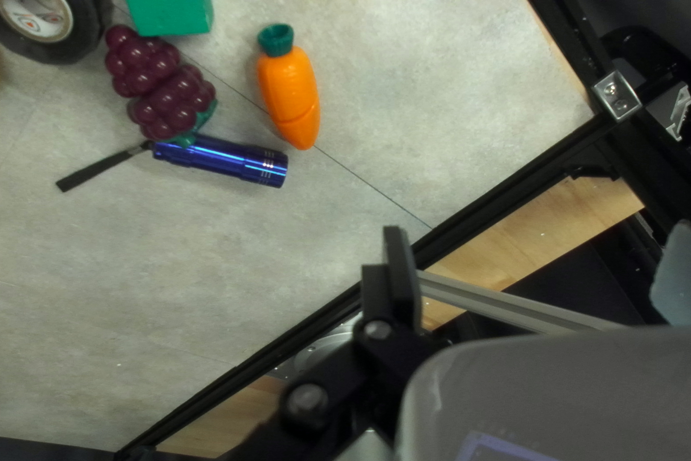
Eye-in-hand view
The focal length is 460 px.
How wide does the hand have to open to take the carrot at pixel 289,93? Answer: roughly 3.3cm
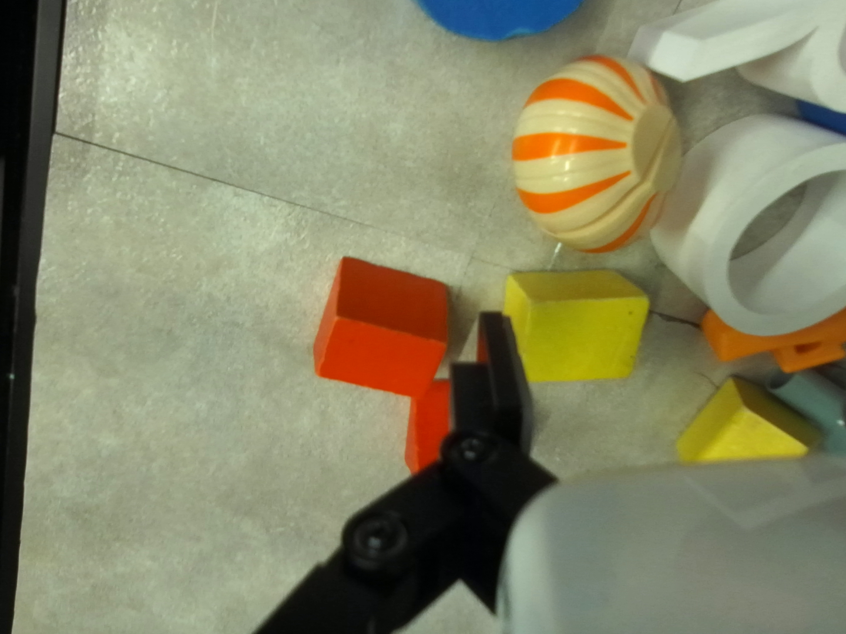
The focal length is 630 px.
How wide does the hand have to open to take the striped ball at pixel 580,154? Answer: roughly 4.8cm
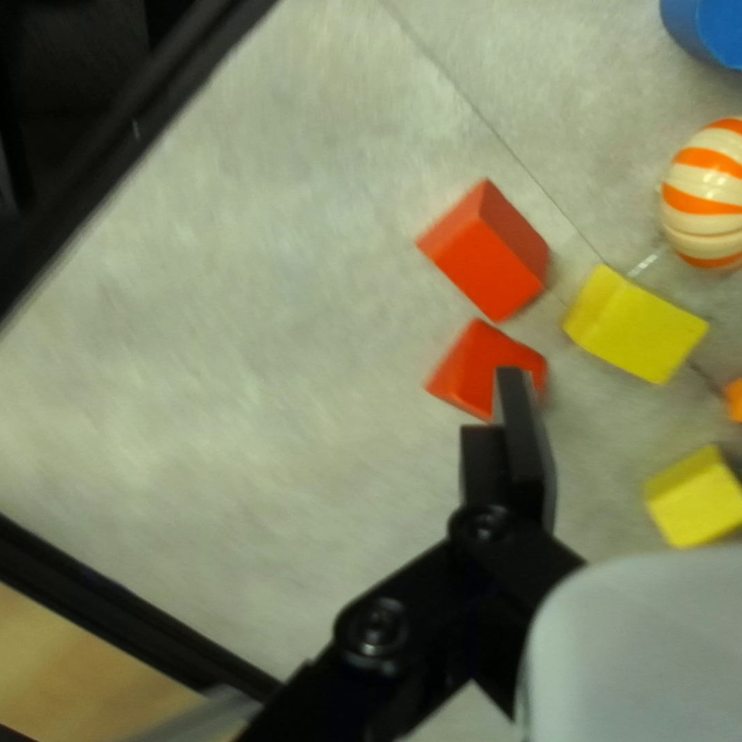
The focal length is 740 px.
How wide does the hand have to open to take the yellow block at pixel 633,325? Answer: roughly 3.2cm
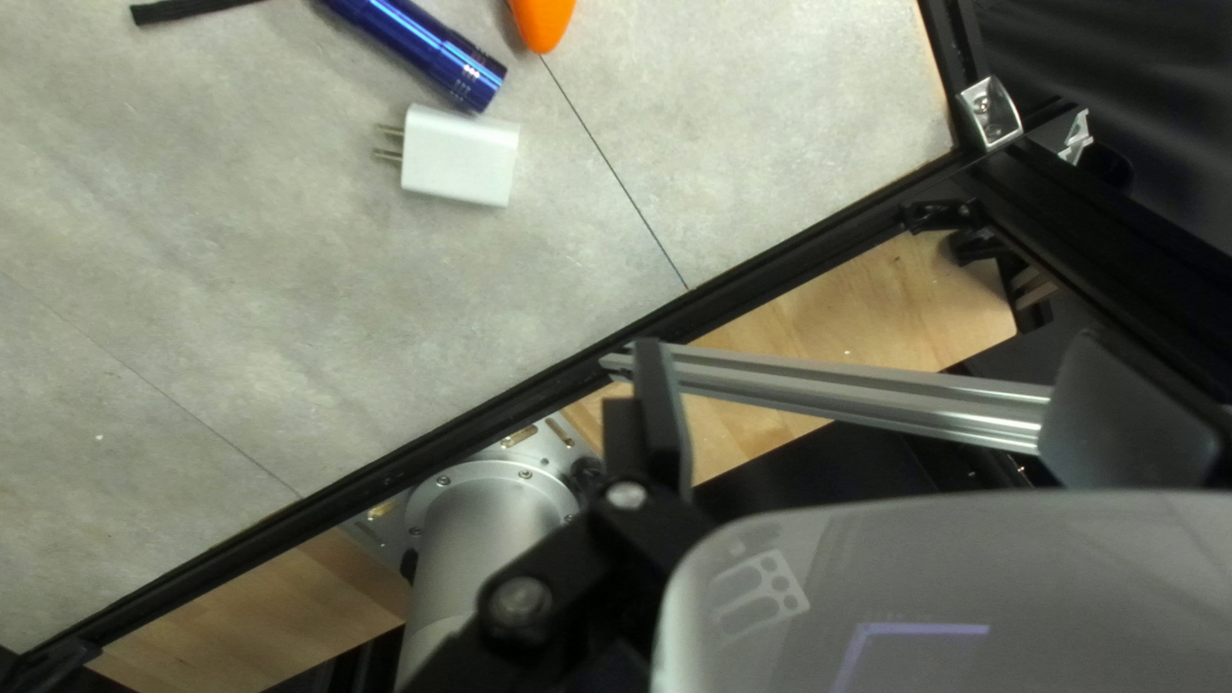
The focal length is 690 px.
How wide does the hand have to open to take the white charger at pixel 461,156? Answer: roughly 5.3cm
